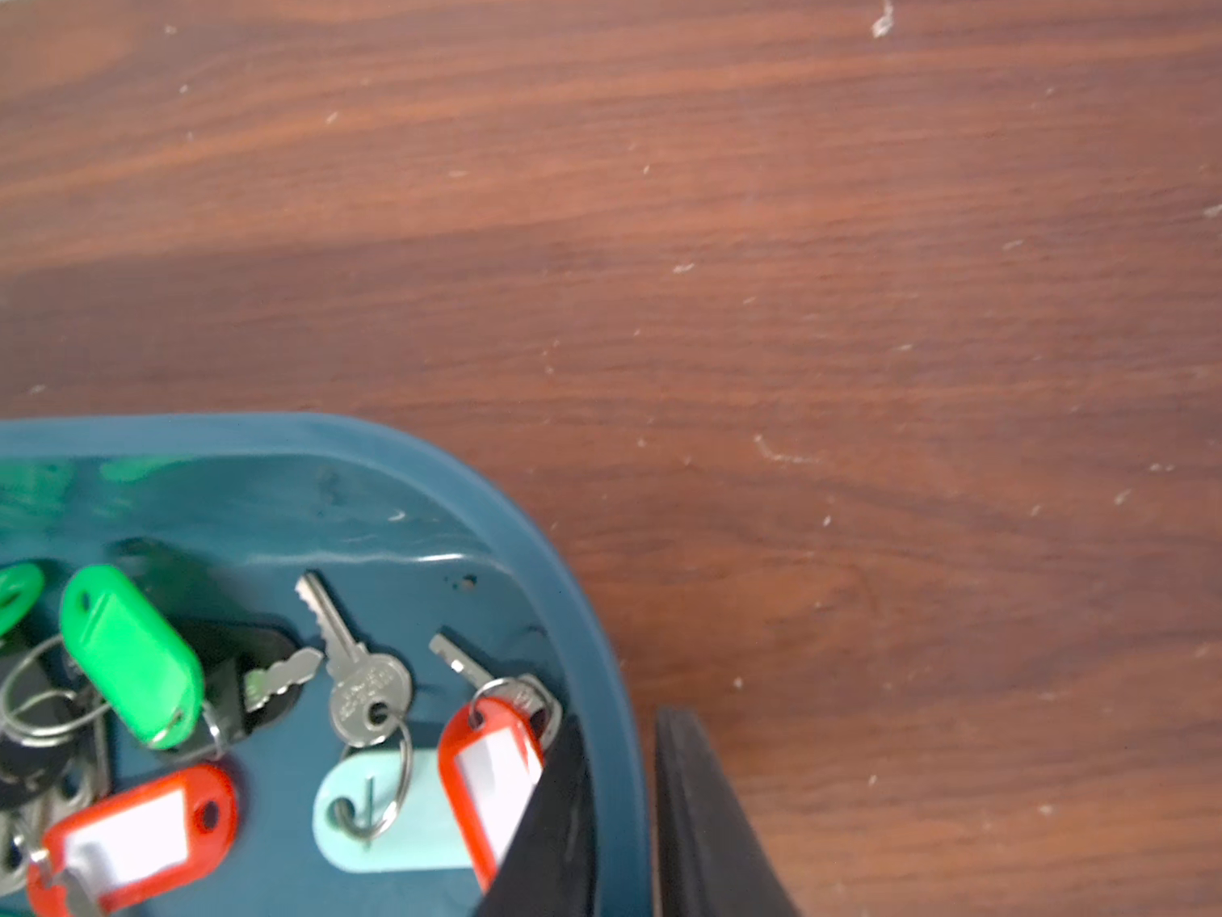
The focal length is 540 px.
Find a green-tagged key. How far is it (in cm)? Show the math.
Position in the image: (126, 645)
Endpoints: (71, 578), (192, 730)
Size in the image = √((192 − 71)² + (730 − 578)²) = 194 px
True size ≈ 4.2 cm
Distance = focal length × true size / size in the image = 540 × 4.2 / 194 = 11.7 cm
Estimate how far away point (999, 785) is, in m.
0.12
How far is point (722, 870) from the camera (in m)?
0.06
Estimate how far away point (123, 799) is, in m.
0.12
